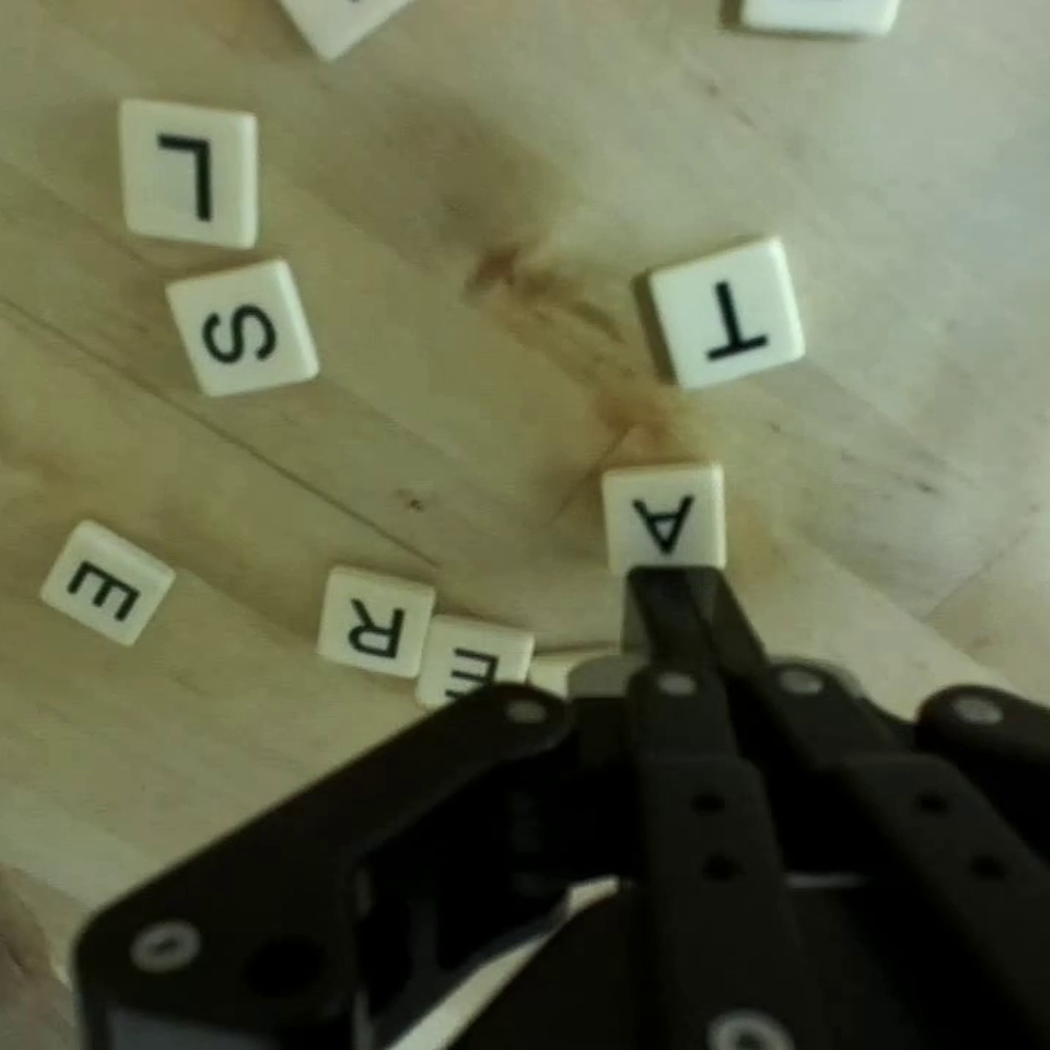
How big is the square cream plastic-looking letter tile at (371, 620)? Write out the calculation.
Actual span ≈ 1.9 cm
Opposite edges: (322, 610), (426, 633)
Apparent span = √((426 − 322)² + (633 − 610)²) = 107 px
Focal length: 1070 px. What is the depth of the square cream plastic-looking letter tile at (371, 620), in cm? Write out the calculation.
Distance = focal length × actual span ÷ apparent span = 1070 × 1.9 ÷ 107 = 19.0 cm
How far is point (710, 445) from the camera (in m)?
0.169
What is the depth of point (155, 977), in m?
0.082
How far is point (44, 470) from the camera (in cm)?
18.3
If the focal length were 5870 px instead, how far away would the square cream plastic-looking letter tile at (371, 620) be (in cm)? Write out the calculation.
Distance = focal length × actual span ÷ apparent span = 5870 × 1.9 ÷ 107 = 104.2 cm
